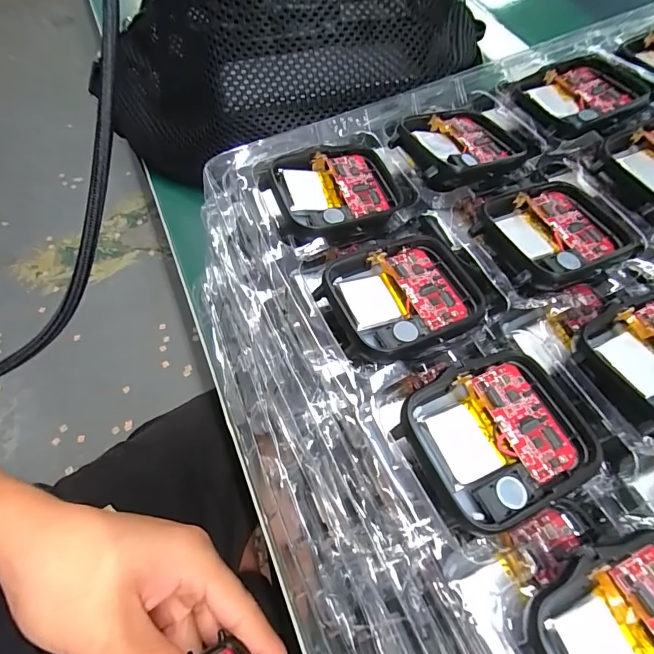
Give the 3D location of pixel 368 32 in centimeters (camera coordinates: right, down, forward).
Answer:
(2.4, -16.8, 23.6)

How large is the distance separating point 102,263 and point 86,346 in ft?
0.777

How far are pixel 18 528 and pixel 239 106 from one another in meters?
0.253

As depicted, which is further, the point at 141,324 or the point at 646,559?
the point at 141,324

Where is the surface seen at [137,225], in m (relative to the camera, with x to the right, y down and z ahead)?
(-0.537, -0.289, 1.157)

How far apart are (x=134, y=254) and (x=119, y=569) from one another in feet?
3.486

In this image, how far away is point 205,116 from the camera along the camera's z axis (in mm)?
253

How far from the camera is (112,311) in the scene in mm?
1026

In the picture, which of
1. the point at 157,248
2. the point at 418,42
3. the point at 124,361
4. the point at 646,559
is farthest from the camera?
the point at 157,248

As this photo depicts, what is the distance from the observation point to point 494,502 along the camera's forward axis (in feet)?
0.311

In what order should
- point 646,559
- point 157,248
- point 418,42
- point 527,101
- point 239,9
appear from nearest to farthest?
point 646,559 → point 527,101 → point 239,9 → point 418,42 → point 157,248

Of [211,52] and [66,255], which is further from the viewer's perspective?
[66,255]

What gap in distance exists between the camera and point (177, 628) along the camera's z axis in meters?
0.215

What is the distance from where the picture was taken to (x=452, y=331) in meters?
0.119

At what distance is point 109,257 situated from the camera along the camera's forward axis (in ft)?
3.619

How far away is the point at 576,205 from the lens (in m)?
0.144

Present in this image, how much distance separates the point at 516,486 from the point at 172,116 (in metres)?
0.288

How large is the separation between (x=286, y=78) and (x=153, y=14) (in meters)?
0.106

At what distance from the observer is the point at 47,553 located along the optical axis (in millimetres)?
186

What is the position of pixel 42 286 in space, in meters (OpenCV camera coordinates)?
(-0.744, -0.105, 1.062)

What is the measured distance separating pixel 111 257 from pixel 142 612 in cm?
109.1

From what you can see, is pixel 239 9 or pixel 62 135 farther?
pixel 62 135

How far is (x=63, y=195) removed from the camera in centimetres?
131.4
